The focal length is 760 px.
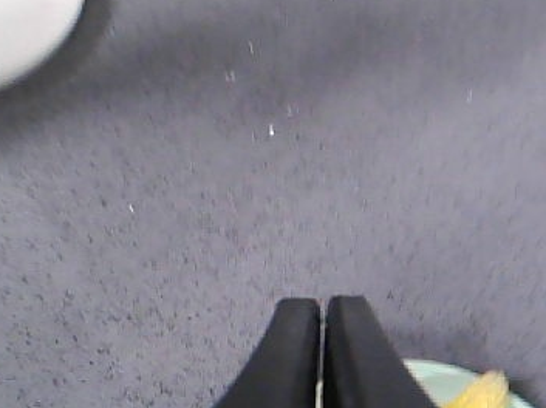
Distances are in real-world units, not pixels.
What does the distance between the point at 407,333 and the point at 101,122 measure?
10.06 inches

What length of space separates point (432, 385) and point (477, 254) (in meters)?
0.107

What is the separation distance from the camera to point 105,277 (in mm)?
482

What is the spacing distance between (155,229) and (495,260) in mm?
218

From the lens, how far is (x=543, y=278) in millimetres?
477

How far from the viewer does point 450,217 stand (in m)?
0.502

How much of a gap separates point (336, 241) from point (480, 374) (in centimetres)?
11.9

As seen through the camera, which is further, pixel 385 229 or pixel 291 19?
pixel 291 19

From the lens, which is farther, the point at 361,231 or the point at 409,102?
the point at 409,102

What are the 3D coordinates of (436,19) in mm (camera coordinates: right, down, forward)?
(131, -147, 598)

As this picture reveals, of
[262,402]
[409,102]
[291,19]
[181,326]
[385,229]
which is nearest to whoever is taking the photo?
[262,402]

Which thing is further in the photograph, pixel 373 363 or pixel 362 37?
pixel 362 37

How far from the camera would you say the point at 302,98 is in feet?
1.827

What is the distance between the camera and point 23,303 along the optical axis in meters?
0.473

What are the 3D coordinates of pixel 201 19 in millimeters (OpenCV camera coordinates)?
(-55, -145, 599)

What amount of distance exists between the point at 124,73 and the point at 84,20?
6.4 centimetres

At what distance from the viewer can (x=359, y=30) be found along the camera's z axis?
23.31 inches

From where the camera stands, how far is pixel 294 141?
1.759 feet

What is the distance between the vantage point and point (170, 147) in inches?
20.98

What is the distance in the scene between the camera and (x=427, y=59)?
57.6cm

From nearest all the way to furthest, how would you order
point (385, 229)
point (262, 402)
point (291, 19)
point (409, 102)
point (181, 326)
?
1. point (262, 402)
2. point (181, 326)
3. point (385, 229)
4. point (409, 102)
5. point (291, 19)

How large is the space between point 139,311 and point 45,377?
0.062 meters

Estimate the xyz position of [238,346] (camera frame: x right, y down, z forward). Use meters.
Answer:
(-0.019, 0.083, 0.457)
